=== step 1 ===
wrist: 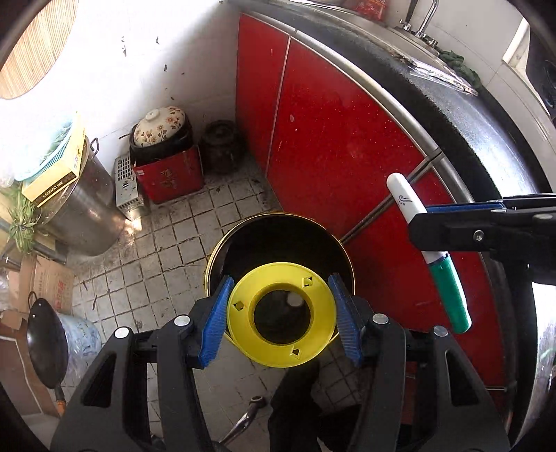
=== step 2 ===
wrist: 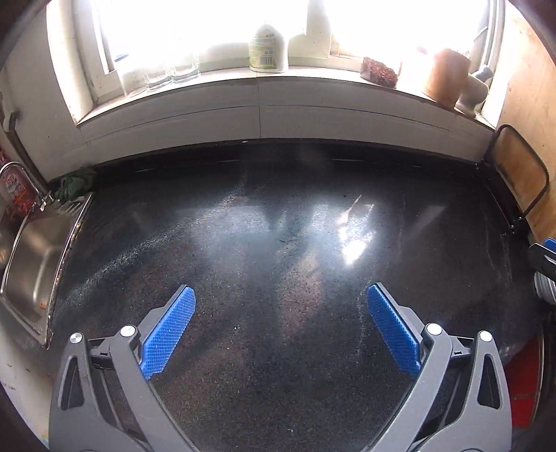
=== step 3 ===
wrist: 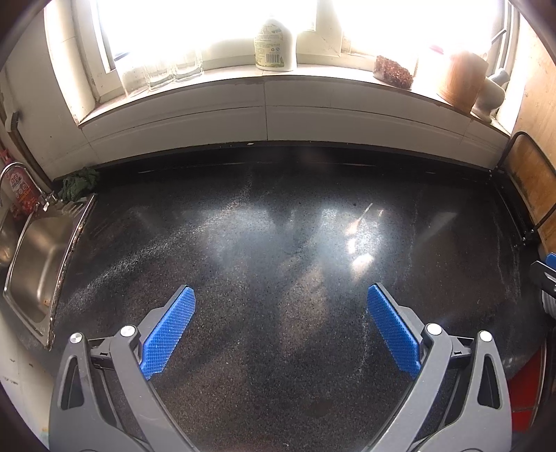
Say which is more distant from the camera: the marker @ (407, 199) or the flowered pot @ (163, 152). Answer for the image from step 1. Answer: flowered pot
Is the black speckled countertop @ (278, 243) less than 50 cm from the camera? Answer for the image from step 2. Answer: yes
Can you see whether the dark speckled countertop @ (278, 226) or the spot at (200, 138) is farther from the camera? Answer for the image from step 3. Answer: spot at (200, 138)
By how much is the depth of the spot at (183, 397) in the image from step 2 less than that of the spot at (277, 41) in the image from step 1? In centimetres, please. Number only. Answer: 19.7
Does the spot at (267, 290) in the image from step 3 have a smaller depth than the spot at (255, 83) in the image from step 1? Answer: yes
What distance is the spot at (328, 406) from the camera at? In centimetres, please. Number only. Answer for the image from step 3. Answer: 18.2
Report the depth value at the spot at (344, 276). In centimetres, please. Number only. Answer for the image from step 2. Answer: 28.6
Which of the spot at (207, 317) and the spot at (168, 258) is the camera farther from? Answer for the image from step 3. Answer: spot at (168, 258)
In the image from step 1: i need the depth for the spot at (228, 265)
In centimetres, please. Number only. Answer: 38.8
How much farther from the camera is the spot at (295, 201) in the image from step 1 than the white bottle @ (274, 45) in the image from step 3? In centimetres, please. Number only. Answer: 40.7
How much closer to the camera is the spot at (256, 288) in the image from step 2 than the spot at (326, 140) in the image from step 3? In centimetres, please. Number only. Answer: 11.0
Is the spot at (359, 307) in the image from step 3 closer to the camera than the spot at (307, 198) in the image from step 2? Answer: yes
